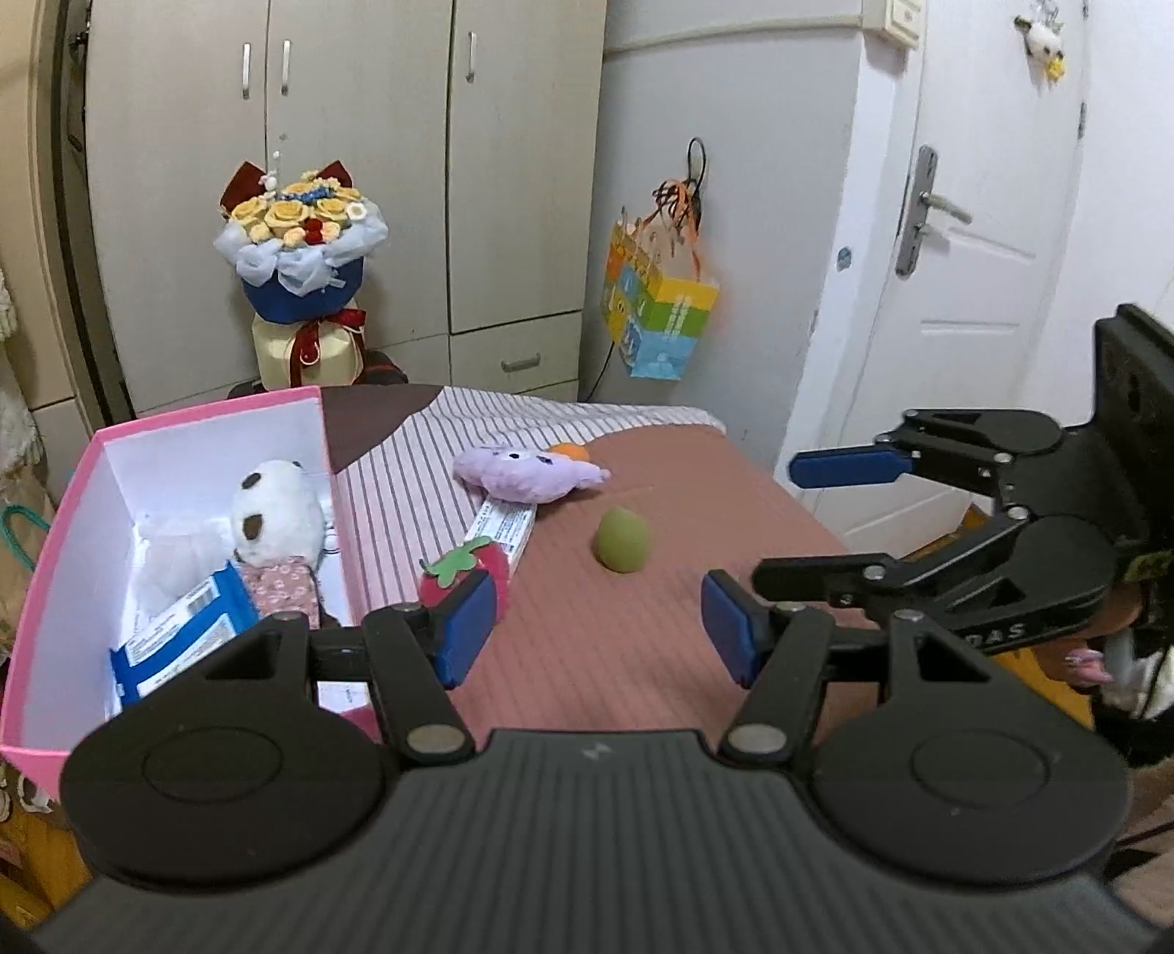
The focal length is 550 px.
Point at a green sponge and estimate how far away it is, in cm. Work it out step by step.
Position in the image: (621, 544)
Edge pixels: (612, 569), (634, 513)
Span in the image = sqrt((634 - 612)**2 + (569 - 513)**2) = 60 px
Actual span ~ 4.6 cm
Distance = focal length * actual span / span in the image = 550 * 4.6 / 60 = 42.2 cm
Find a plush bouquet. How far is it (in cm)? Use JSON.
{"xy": [295, 243], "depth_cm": 64.2}
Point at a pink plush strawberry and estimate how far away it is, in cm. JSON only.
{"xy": [483, 551], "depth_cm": 35.6}
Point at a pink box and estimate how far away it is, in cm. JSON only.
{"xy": [181, 465], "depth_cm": 35.5}
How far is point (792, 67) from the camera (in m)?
0.637
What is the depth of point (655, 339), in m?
0.925
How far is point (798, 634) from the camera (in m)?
0.090
